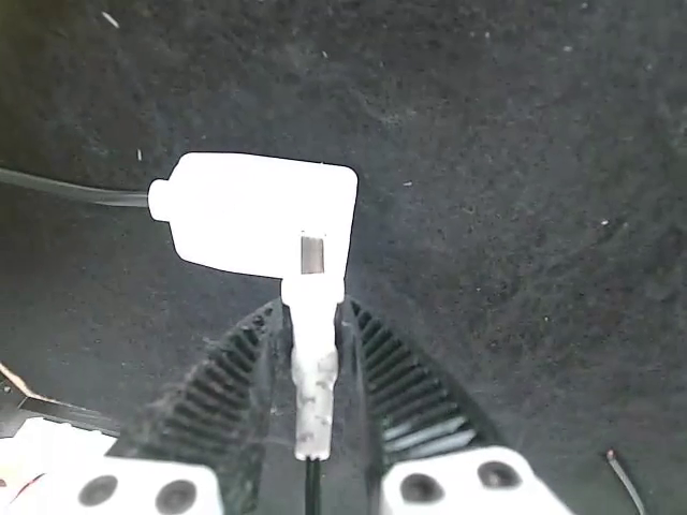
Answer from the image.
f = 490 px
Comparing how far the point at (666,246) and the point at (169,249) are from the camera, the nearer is the point at (666,246).
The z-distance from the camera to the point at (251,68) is 12.0 cm.
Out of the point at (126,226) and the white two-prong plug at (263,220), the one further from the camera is the point at (126,226).
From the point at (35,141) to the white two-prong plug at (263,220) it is 7.5 cm.
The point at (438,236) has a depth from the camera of 14.0 cm.
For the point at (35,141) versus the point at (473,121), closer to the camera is the point at (473,121).
